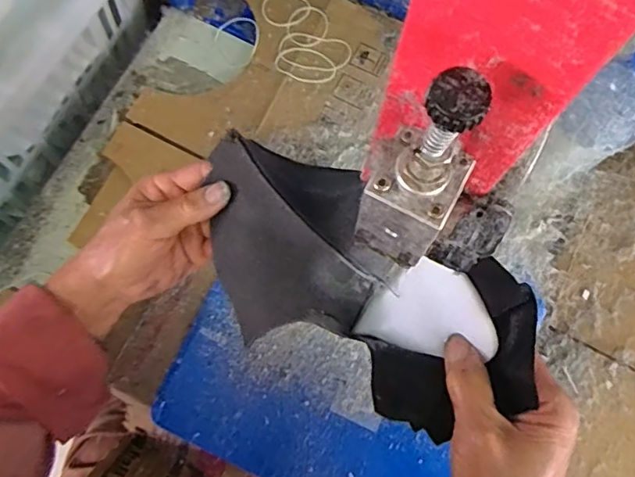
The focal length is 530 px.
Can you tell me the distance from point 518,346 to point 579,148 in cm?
27.1

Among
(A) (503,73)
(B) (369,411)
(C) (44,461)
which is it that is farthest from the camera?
(B) (369,411)

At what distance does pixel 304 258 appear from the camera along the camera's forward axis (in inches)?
13.95

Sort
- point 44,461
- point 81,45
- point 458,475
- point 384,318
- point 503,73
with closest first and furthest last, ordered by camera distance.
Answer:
point 503,73
point 458,475
point 384,318
point 44,461
point 81,45

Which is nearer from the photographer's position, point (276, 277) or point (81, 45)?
point (276, 277)

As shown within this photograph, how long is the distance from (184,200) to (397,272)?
0.159 m

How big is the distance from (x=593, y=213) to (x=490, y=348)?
1.014 ft

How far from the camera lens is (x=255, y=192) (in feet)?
1.234

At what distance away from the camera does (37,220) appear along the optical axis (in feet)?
1.778

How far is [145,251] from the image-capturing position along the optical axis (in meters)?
0.382

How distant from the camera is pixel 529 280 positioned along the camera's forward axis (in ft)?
1.712

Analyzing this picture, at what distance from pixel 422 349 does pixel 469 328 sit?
0.032 meters

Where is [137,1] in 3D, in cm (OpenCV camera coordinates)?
(-20.9, -27.4, 61.7)

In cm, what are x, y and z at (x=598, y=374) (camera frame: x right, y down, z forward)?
(26.7, 12.9, 50.5)

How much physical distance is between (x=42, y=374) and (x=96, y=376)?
41mm

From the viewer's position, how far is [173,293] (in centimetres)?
51.3

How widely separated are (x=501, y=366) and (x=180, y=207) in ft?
0.774

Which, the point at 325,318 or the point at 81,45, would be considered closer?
the point at 325,318

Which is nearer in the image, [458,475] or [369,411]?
[458,475]

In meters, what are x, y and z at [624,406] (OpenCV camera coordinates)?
(0.287, 0.157, 0.498)

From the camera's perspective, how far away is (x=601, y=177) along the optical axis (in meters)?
0.556

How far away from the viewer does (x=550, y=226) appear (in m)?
0.544

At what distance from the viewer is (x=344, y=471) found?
1.549ft
